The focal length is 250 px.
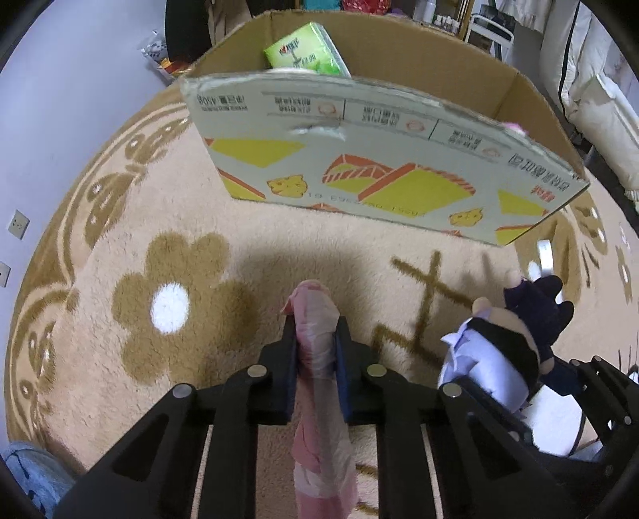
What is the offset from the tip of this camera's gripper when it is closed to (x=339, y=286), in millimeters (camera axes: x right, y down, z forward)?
(16, -18, 31)

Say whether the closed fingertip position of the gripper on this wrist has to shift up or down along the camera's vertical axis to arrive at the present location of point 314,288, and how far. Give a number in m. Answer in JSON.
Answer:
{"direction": "up", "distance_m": 0.022}

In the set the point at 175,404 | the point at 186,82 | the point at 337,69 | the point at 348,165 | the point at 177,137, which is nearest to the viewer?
the point at 175,404

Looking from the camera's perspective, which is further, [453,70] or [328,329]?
[453,70]

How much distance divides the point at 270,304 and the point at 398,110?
0.431ft

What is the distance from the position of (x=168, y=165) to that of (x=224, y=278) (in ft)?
0.459

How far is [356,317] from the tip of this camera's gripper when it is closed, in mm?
36

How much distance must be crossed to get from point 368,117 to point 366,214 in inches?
3.46

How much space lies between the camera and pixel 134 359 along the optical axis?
0.130m

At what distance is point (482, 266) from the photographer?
0.557 feet

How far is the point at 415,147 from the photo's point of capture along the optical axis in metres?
0.104

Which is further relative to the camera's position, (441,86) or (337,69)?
(441,86)

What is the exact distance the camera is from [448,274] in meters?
0.167

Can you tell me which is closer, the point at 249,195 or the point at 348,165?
the point at 348,165

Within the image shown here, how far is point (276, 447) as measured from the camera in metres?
0.120

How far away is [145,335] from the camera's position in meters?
0.139

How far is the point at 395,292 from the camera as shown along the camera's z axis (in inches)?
6.36

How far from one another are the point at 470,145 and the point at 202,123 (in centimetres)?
13.7

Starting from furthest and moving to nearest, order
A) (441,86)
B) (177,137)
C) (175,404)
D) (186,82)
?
(177,137), (441,86), (186,82), (175,404)

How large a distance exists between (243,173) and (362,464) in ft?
0.678

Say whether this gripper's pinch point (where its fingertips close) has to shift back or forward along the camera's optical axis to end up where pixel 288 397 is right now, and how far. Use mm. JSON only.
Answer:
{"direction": "back", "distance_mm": 63}

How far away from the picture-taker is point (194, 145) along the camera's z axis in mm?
208

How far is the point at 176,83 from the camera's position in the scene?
0.303 metres

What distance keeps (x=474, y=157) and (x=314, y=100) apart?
0.083m

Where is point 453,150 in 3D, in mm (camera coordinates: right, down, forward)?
(67, -54, 97)

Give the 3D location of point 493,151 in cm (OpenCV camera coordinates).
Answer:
(8.6, -5.3, 8.8)

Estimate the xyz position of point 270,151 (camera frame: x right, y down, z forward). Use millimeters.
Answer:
(-25, -61, 126)
